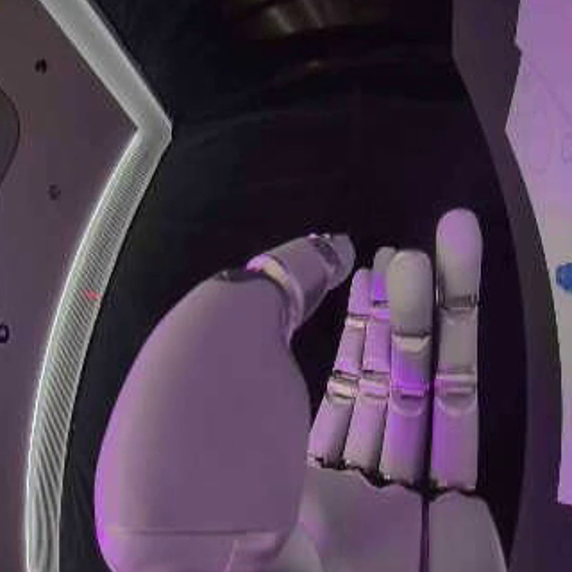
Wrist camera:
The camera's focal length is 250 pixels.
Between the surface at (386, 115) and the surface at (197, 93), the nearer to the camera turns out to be the surface at (386, 115).
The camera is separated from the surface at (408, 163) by 71 cm.
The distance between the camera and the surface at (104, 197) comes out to 143 cm.
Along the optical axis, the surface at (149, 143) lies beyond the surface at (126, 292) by 35 cm.
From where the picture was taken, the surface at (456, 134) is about 66 cm away.
